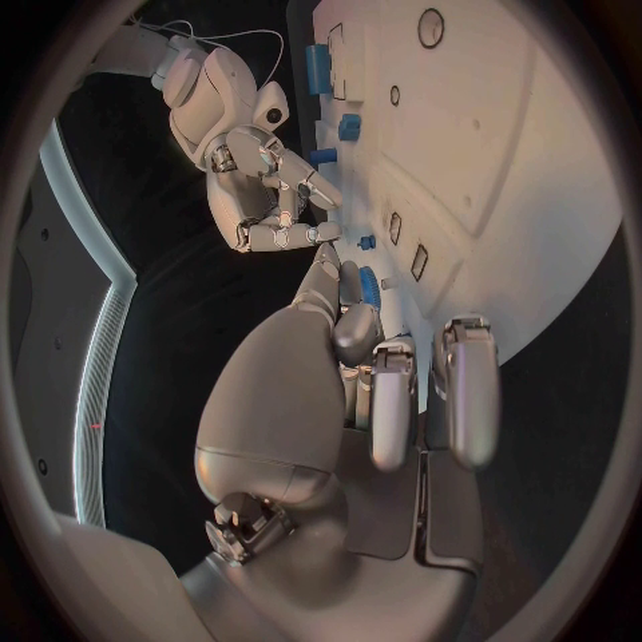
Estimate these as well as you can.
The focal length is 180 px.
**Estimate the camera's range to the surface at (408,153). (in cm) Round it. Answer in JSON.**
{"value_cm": 9}

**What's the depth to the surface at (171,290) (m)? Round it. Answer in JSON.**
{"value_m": 0.96}

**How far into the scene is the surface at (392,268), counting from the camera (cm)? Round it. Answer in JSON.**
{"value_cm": 17}

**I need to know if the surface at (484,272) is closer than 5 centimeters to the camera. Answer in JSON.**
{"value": false}

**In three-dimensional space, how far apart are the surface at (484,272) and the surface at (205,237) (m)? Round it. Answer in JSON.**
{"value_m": 1.49}

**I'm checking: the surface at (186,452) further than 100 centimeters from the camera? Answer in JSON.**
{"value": false}

